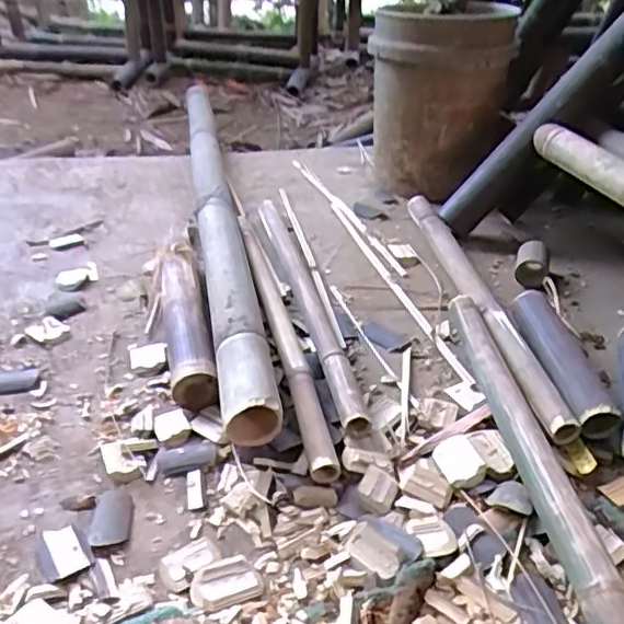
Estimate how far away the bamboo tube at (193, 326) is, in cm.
91.5
